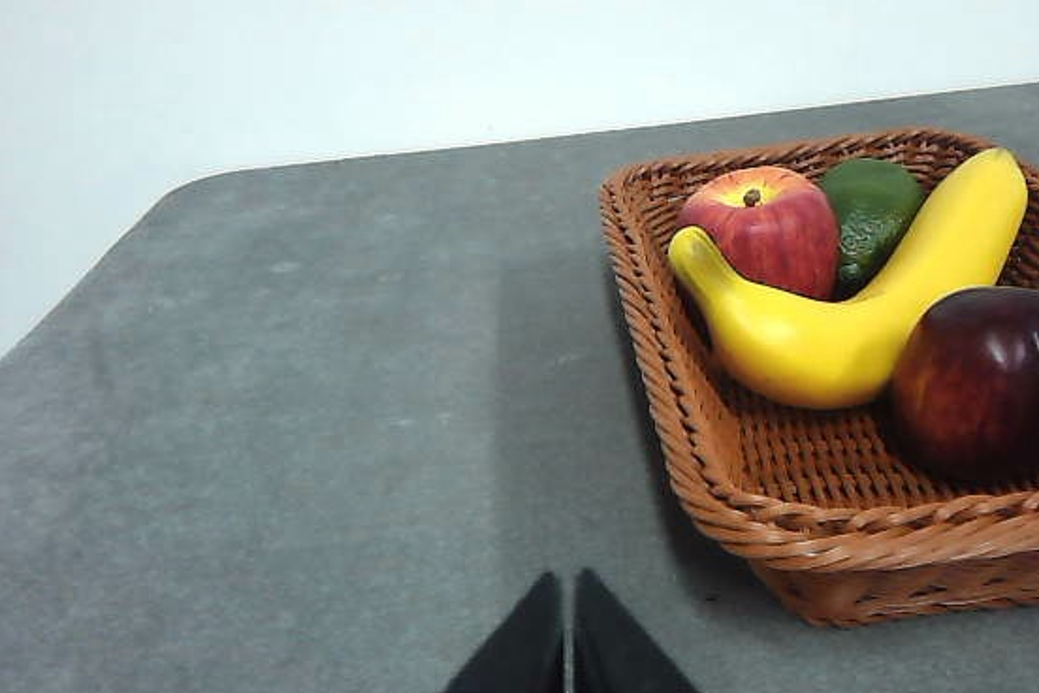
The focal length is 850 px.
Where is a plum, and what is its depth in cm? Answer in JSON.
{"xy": [998, 381], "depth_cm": 26.1}
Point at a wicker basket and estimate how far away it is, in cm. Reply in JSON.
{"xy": [782, 531], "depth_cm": 20.8}
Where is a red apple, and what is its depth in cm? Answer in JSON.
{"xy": [767, 228], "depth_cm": 33.5}
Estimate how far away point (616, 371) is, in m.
0.39
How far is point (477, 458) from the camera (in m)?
0.34
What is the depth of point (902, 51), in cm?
69.1
